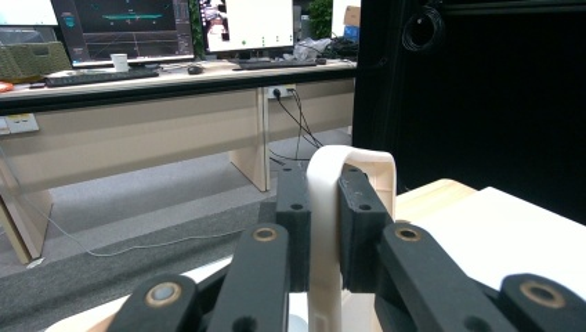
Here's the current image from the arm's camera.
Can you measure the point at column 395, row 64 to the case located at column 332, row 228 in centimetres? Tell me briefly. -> I'd say 142 cm.
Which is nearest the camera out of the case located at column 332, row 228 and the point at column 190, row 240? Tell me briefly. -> It looks like the case located at column 332, row 228 is nearer.
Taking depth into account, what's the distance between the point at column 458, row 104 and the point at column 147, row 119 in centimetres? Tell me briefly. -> roughly 139 cm
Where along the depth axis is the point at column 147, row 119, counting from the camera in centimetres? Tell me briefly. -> It's about 142 cm away.
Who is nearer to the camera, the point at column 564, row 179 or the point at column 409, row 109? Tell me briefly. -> It's the point at column 564, row 179.
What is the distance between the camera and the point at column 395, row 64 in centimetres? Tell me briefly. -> I'd say 135 cm.
